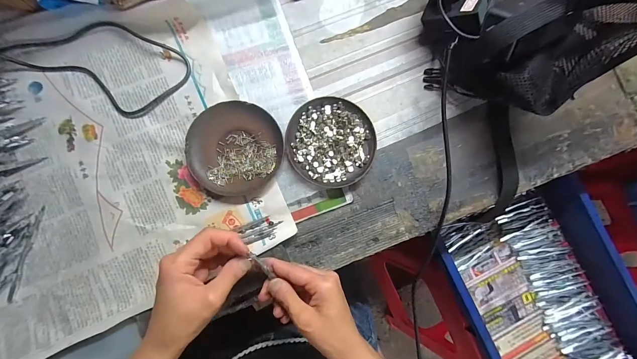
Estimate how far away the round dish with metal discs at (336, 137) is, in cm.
37.4
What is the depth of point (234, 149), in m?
0.349
